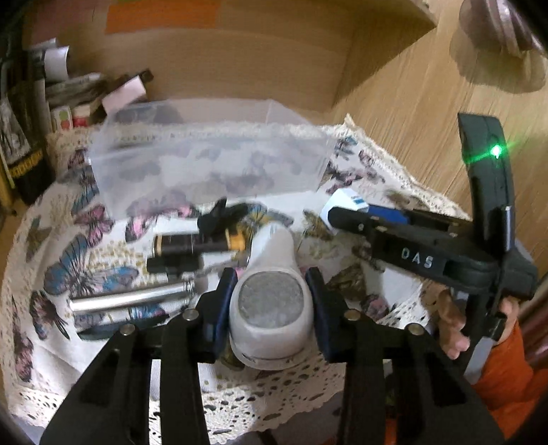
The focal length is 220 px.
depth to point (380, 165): 40 cm.
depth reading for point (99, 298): 11 cm.
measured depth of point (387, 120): 36 cm.
